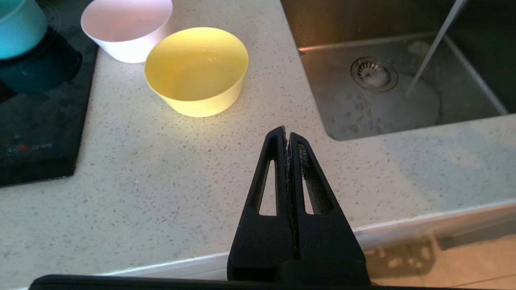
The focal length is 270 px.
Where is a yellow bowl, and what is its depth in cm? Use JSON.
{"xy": [197, 70], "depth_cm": 34.9}
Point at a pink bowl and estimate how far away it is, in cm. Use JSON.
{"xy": [126, 23], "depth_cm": 39.0}
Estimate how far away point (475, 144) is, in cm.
30.0
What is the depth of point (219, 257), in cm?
24.9
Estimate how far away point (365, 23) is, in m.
0.680
